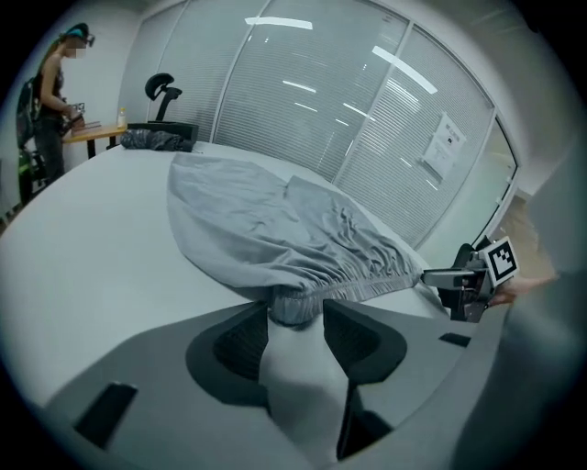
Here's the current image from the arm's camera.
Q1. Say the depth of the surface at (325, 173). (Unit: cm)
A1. 99.9

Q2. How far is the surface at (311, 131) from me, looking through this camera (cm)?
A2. 85.5

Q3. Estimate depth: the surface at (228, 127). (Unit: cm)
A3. 89.2

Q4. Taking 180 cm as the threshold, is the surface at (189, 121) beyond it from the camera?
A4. Nope.

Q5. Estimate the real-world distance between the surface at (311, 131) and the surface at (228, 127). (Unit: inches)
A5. 26.1

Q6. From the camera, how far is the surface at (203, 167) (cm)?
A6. 27.9

